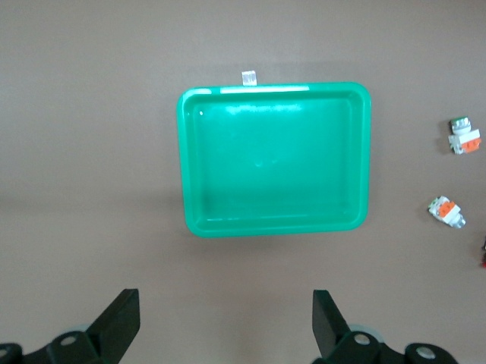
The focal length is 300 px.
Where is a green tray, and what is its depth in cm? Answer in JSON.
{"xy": [276, 155], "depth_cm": 53.8}
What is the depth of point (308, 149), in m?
0.539
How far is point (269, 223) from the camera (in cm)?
54.5
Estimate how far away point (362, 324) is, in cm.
61.0
